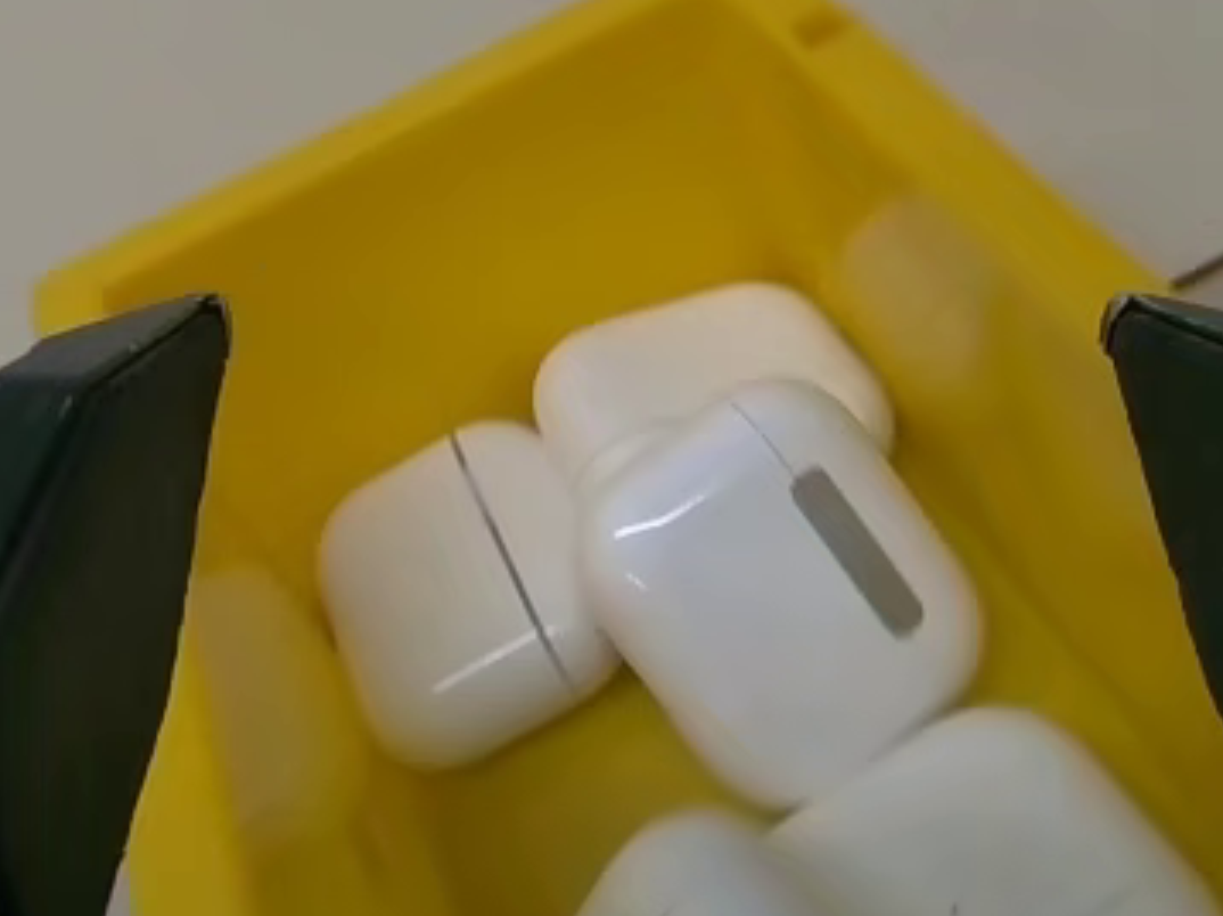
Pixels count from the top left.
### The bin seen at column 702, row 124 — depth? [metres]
roughly 0.205 m

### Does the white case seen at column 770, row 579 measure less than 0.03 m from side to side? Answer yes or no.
no

